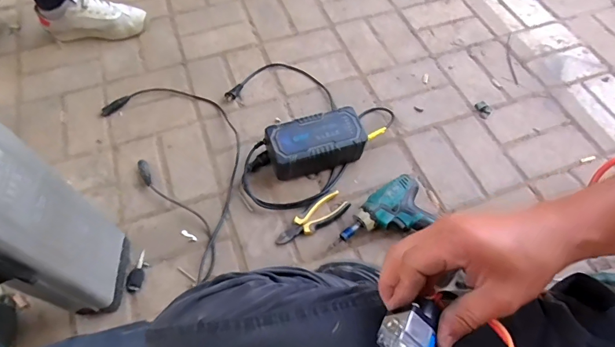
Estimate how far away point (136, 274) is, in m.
0.722
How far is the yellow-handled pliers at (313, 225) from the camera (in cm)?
77.1
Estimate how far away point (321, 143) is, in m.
0.779
